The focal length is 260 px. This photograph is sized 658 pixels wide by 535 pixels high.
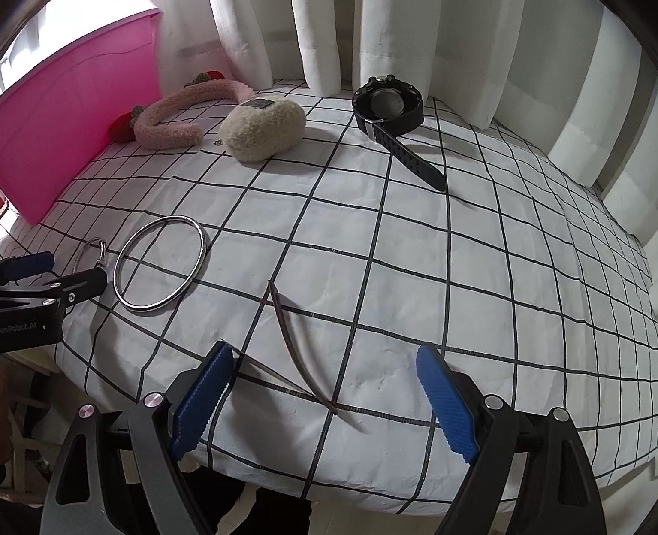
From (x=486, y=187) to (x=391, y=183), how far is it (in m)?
0.093

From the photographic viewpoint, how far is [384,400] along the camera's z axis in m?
0.109

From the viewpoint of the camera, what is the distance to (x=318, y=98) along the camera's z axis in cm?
29.1

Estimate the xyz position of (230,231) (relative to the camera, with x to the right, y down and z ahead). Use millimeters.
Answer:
(-64, -24, 164)

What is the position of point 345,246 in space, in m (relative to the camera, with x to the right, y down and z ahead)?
(0.010, -0.012, 0.157)

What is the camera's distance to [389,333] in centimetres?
12.9

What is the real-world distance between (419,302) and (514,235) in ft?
0.364

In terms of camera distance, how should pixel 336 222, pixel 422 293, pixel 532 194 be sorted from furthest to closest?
pixel 532 194 > pixel 336 222 > pixel 422 293

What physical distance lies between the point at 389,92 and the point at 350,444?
28.0 cm

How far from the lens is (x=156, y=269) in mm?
146

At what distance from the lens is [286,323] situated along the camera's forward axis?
0.130 metres

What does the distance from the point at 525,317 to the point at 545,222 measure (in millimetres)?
117

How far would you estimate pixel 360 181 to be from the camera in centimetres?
19.2

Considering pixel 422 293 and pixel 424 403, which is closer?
pixel 424 403

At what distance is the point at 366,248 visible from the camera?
0.516 ft

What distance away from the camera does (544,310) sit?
5.32 inches

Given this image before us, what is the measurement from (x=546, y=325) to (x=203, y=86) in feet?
1.523

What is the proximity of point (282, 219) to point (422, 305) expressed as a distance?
10.1 cm

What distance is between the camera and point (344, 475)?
8.9cm

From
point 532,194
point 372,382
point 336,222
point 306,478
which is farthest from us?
point 532,194

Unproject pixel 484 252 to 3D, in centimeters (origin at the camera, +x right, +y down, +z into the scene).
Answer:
(10.7, -1.2, 16.0)

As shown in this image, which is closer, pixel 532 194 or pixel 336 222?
pixel 336 222

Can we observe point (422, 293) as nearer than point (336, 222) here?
Yes
